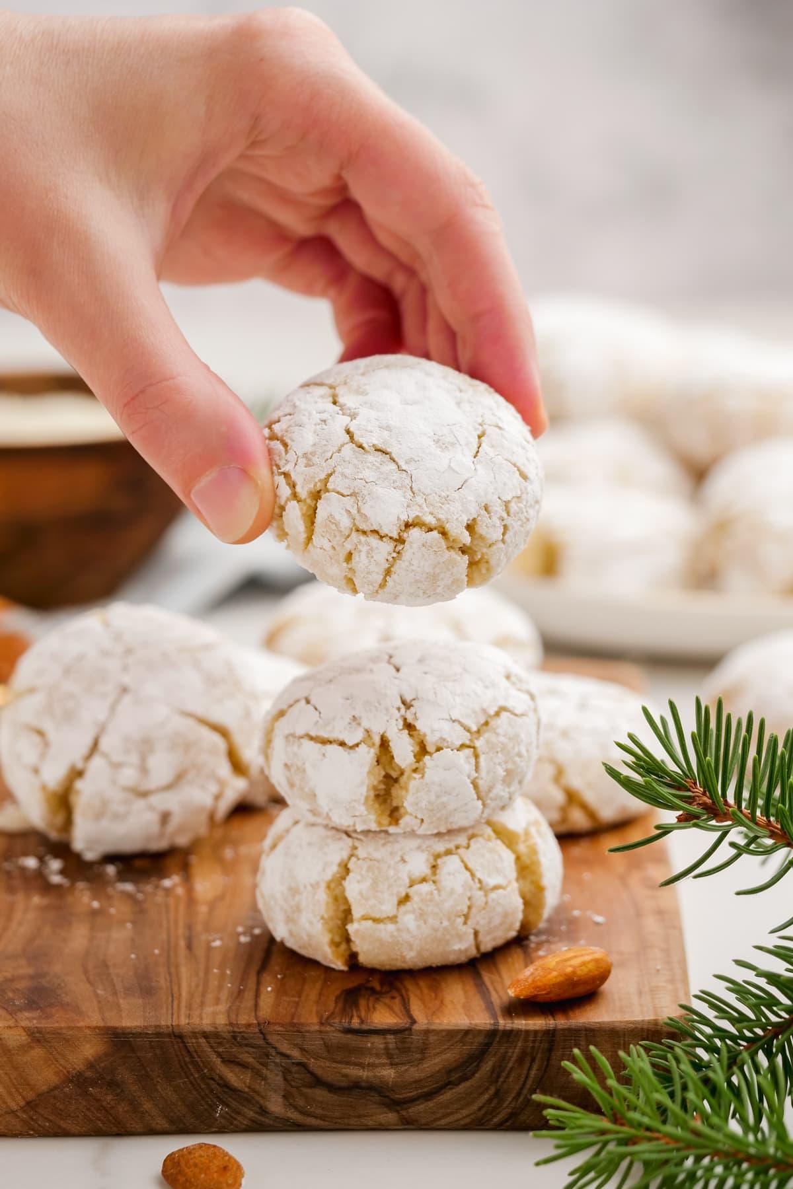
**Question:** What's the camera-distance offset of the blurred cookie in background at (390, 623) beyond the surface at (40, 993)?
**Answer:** 0.114 meters

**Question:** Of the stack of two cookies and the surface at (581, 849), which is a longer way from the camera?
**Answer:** the surface at (581, 849)

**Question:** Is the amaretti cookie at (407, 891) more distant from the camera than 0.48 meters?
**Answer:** no

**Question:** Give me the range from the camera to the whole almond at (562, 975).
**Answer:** 0.312 meters

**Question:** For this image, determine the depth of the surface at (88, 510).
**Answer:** 0.516 meters

